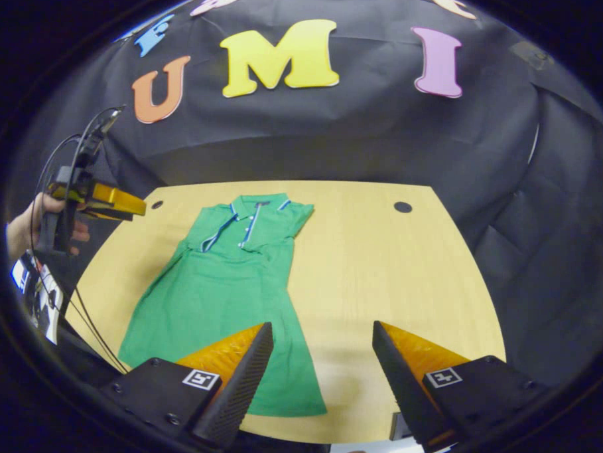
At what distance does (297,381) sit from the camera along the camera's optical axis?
22.1 cm

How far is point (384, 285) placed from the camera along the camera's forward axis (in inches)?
13.61

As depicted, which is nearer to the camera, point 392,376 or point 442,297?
point 392,376

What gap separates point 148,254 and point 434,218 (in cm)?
76.9

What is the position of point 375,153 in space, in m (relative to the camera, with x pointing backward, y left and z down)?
(-0.585, -0.221, -0.253)

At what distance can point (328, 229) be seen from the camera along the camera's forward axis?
48.8 centimetres

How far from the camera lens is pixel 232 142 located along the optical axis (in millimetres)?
622

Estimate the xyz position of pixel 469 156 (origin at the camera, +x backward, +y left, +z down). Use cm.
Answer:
(-48.8, -52.8, -26.5)

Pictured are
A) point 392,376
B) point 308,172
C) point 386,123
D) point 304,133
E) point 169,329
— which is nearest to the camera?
point 392,376

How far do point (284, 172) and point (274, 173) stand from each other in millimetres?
38

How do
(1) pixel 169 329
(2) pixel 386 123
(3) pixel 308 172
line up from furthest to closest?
(3) pixel 308 172
(2) pixel 386 123
(1) pixel 169 329

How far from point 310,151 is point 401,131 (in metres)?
0.283

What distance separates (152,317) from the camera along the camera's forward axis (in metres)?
0.299

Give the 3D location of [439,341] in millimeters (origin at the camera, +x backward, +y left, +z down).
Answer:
(-236, -214, 204)

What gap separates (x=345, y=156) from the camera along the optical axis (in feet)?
2.004

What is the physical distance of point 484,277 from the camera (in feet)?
2.058

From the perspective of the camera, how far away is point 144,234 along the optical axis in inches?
21.03

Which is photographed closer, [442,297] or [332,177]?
[442,297]

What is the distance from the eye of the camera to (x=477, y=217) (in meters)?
0.614

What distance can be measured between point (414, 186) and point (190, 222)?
717mm

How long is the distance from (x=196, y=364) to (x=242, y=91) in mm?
695

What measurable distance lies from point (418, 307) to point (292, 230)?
1.024ft

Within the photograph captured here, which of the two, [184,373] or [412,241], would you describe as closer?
[184,373]
